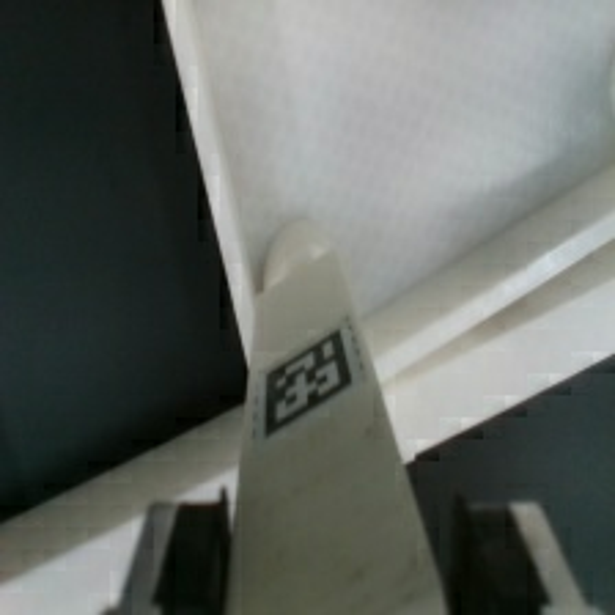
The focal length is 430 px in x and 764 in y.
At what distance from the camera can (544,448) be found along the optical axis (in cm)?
22.9

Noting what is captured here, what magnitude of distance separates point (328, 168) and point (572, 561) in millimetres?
193

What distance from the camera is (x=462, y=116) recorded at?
0.188 m

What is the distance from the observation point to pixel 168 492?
17.8 cm

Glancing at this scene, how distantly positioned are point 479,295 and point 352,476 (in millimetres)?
111

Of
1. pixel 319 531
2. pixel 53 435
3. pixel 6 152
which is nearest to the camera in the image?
pixel 319 531

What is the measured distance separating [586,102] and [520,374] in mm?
77

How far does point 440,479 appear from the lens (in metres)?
0.223

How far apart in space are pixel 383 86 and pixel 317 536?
126 millimetres

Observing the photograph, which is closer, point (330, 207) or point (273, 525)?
point (273, 525)

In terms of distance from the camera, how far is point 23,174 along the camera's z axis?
16.9 centimetres

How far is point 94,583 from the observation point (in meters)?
0.174

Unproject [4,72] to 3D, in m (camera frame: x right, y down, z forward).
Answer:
(-0.115, -0.048, 0.161)

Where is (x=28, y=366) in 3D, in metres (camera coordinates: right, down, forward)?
(-0.119, 0.015, 0.183)

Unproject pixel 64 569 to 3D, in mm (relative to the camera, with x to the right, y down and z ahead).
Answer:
(-98, 59, 172)

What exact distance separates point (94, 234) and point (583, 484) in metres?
0.255

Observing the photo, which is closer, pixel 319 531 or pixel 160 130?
pixel 319 531

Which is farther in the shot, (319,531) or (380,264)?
(380,264)

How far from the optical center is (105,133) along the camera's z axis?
0.558ft

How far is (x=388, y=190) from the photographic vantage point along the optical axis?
0.190 meters

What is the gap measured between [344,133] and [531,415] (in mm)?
130

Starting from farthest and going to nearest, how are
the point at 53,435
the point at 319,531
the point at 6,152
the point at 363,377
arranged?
the point at 53,435
the point at 6,152
the point at 363,377
the point at 319,531

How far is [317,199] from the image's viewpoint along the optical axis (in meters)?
0.185
